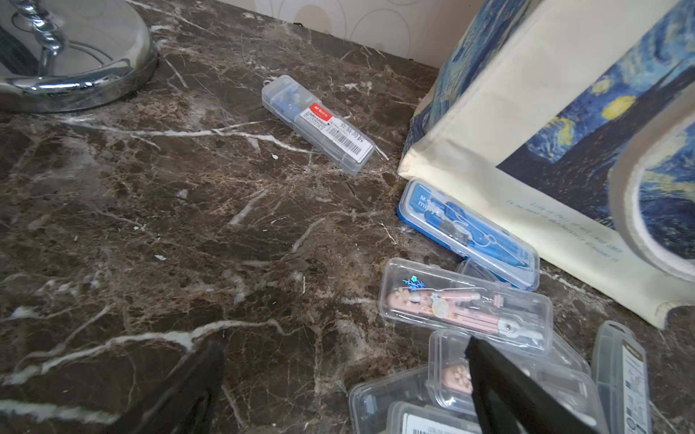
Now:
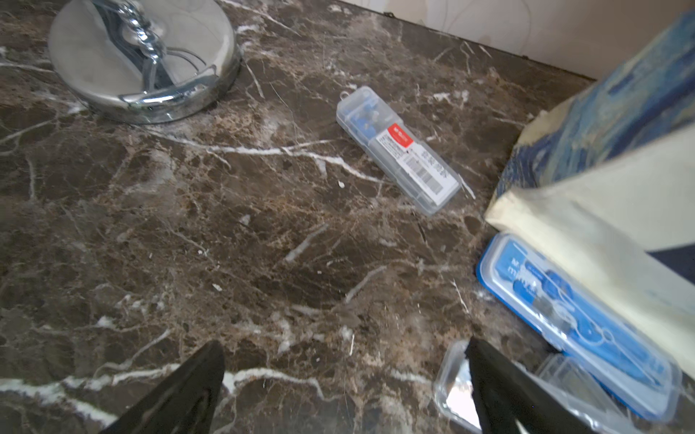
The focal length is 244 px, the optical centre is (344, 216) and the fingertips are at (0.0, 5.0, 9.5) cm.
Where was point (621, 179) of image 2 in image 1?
[469, 111]
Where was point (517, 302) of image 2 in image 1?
[429, 227]
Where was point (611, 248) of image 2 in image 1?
[479, 172]
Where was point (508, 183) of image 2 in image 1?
[410, 145]
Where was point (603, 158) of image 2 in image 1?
[456, 100]
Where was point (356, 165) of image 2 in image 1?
[286, 141]
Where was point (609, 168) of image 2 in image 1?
[459, 105]
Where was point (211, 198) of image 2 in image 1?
[142, 178]
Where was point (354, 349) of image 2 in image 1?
[307, 288]
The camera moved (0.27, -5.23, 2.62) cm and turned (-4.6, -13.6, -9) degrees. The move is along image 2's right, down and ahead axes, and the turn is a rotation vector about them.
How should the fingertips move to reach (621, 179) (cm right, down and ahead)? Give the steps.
Match in image 1: (469, 111)
Lens distortion: small, but non-square pixels can throw off triangulation
Depth ≈ 13.0 cm
Right of the camera = (x - centre x) * depth / focal length = (621 - 344) * 13.0 / 244 = 14.8 cm
Down from the camera = (y - centre y) * depth / focal length = (179 - 216) * 13.0 / 244 = -2.0 cm
Offset = (right, down, depth) - fingertips = (14.8, -2.0, 13.0) - (0.0, 5.0, 9.5) = (14.8, -7.0, 3.5) cm
Would the fingertips close on that exact spot? no
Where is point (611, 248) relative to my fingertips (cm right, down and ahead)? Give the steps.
Match in image 1: (479, 172)
Lens distortion: small, but non-square pixels can throw off triangulation
Depth ≈ 16.5 cm
Right of the camera ≈ 18.2 cm
Down from the camera ≈ 2.0 cm
Offset = (right, down, depth) - fingertips = (18.2, 2.0, 16.5) - (0.0, 5.0, 9.5) = (18.2, -3.0, 7.0) cm
Would the fingertips close on that exact spot? no
